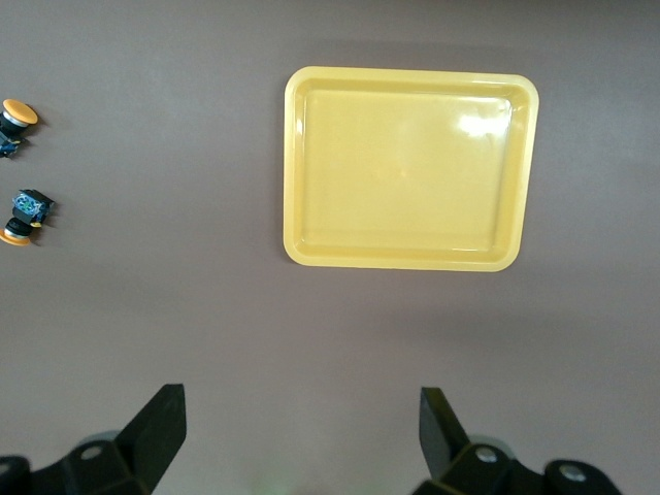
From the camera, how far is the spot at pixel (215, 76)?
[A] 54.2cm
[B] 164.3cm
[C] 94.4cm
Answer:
[A]
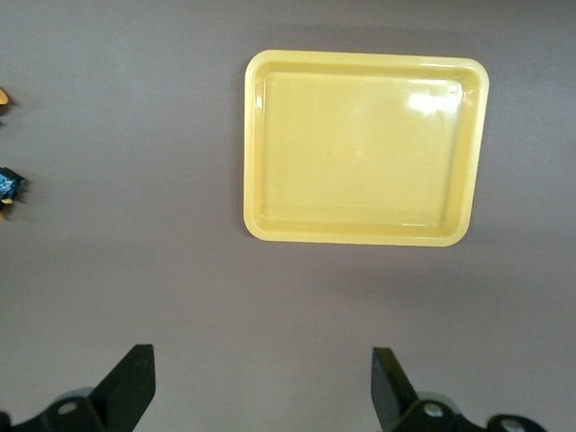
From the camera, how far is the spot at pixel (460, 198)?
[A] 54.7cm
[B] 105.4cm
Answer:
[A]
